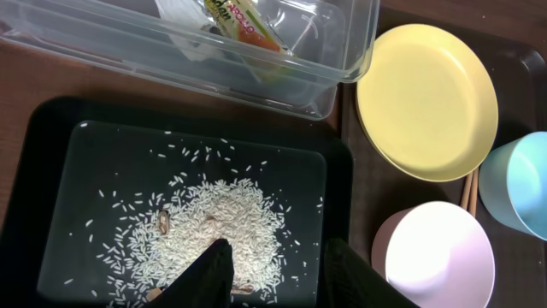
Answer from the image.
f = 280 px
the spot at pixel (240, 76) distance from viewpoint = 0.269m
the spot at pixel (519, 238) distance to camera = 0.336m
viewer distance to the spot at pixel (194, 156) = 0.270m
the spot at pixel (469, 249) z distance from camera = 0.286m
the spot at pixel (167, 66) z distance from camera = 0.272m
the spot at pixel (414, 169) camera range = 0.313m
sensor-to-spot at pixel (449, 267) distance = 0.302m
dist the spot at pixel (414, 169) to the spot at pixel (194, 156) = 0.241m
